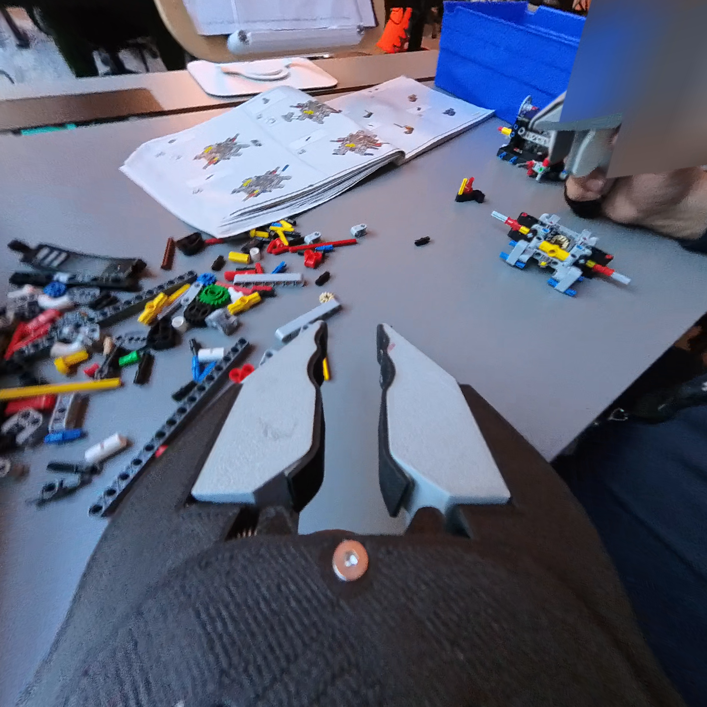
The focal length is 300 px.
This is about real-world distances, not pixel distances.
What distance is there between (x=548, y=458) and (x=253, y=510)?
0.185 meters

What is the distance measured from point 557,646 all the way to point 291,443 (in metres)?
0.058

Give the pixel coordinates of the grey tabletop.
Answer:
(440,344)

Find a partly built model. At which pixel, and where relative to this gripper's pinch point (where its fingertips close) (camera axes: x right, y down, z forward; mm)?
[555, 248], offset (177, -77, 108)

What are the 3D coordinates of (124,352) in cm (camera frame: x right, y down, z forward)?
(-15.2, 0.0, 19.7)

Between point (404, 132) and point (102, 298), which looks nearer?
point (102, 298)

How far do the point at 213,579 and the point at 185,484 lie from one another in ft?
0.080

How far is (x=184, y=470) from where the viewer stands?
0.068 meters

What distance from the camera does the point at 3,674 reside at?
11.7 cm

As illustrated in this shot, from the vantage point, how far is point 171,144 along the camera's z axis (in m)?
0.349

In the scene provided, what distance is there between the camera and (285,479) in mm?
67

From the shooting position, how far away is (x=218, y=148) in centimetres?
35.1

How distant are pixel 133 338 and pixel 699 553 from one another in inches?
14.70

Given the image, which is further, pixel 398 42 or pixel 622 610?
pixel 398 42

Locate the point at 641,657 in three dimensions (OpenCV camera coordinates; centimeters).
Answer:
(4.2, 4.4, 4.3)

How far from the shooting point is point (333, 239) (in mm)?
283

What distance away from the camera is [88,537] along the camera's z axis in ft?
0.468

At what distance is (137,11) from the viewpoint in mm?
1330

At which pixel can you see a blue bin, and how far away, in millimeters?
[497, 57], 452 millimeters

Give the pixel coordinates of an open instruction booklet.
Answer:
(291, 153)
